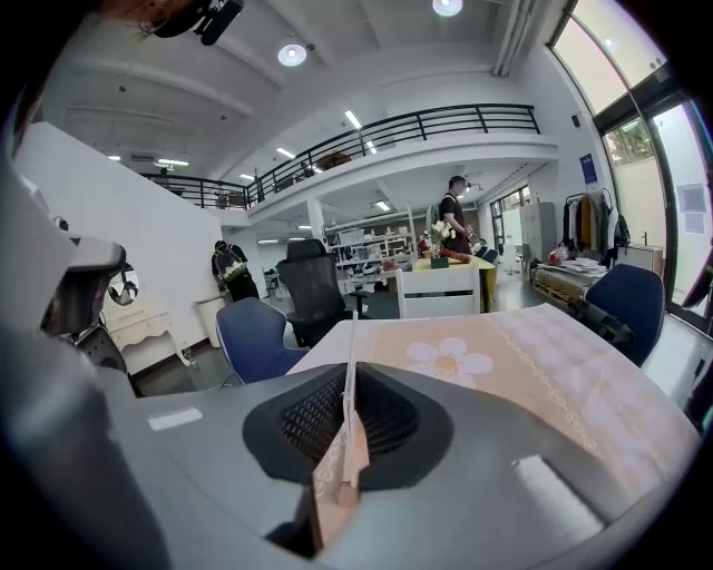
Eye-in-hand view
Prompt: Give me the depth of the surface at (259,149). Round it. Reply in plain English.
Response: Roughly 4.3 meters from the viewpoint.

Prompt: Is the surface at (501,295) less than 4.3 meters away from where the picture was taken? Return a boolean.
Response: true

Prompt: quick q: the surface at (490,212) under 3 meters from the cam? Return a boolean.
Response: false

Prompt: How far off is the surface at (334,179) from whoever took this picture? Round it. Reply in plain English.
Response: Depth: 3.2 meters.

